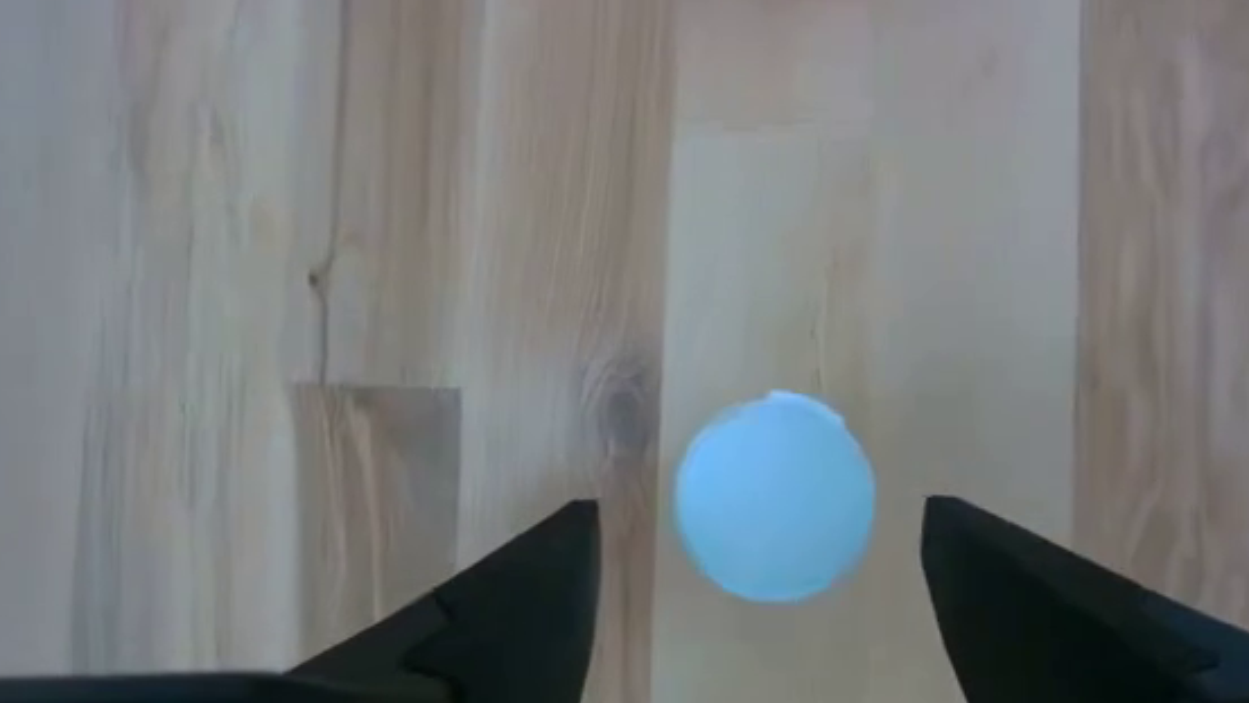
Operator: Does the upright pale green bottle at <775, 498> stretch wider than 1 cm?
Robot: yes
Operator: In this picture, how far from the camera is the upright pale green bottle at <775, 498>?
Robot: approx. 9.5 cm
